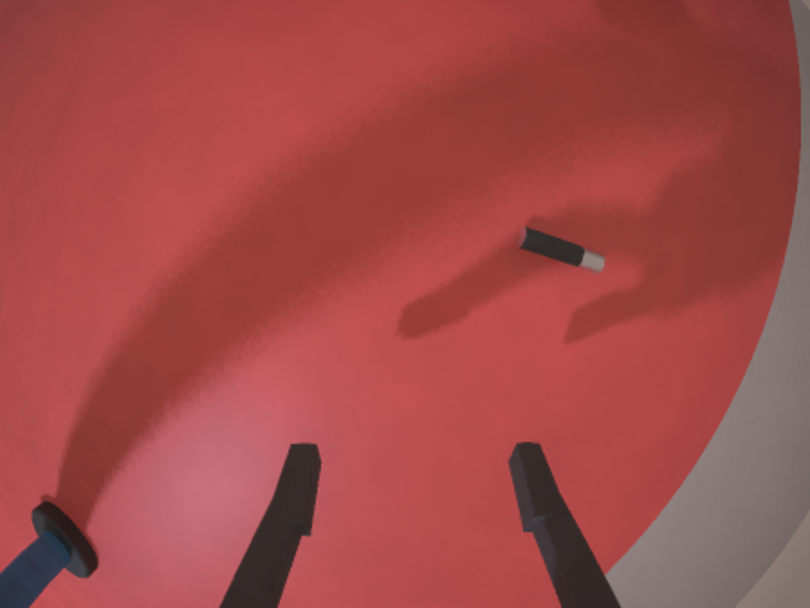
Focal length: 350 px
### Where is the battery left-right relative to the gripper fingers, and how far?
(A) right by 6.7 cm (B) left by 6.7 cm
A

### Should you shift left or right to be lined up with pixel x=450, y=336?
(A) left (B) right
B

### Does the TCP fall short of the battery after 4 cm along its heading?
(A) Yes (B) No
A

### Compute the distance along the gripper's forward axis from the finger tips to pixel x=717, y=116.
(A) 25.9 cm (B) 55.7 cm (C) 119.6 cm (D) 12.1 cm
D

### Report the distance pixel x=450, y=336 lies ahead of the fingertips along the gripper's heading.
(A) 5.9 cm (B) 8.5 cm
A

